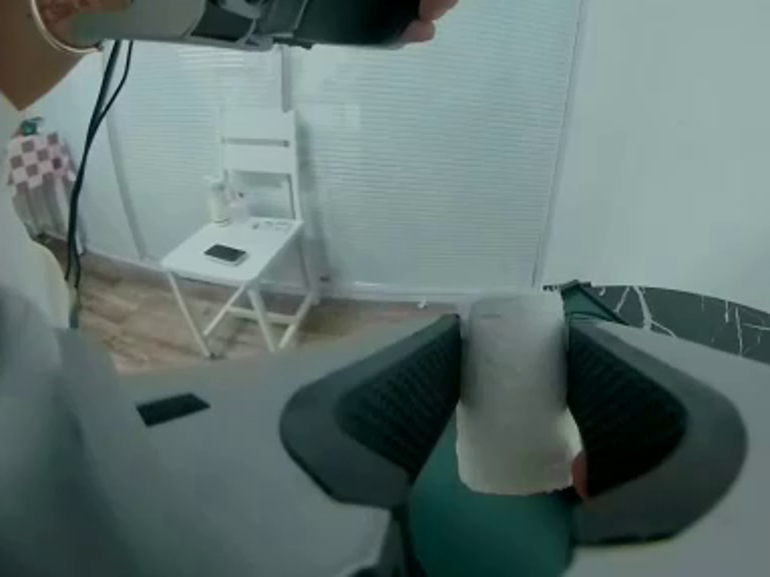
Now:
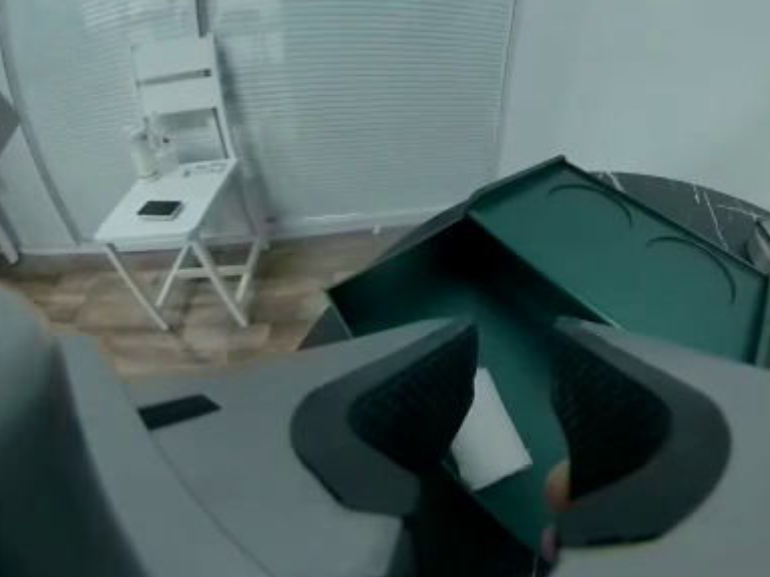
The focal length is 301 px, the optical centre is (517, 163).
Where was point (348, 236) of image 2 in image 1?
[394, 305]
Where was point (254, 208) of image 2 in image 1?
[311, 266]
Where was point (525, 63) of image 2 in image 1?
[577, 156]
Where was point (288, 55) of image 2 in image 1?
[359, 136]
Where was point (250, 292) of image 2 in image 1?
[293, 342]
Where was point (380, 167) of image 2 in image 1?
[432, 245]
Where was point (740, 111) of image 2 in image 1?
out of view
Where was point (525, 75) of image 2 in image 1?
[576, 168]
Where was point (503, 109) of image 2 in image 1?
[554, 199]
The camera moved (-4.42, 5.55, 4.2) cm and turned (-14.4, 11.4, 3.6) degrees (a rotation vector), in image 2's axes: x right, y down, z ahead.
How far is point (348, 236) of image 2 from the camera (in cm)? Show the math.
In image 1: (394, 305)
Lens distortion: too large to triangulate
Depth ≈ 118.8 cm
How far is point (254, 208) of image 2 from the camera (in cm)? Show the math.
In image 1: (311, 266)
Lens distortion: too large to triangulate
Depth ≈ 94.4 cm
